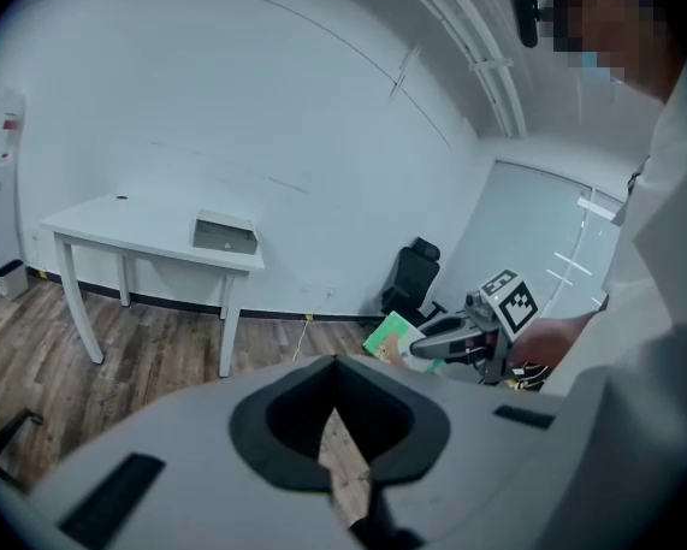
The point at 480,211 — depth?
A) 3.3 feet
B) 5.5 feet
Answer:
B)
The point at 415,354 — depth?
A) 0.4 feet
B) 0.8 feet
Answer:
B)
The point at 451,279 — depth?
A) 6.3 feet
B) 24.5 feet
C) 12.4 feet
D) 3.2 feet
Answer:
A)
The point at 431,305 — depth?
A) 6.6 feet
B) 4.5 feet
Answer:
A)
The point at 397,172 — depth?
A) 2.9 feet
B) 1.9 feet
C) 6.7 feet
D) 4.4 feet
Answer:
D)
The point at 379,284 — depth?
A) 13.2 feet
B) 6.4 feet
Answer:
B)
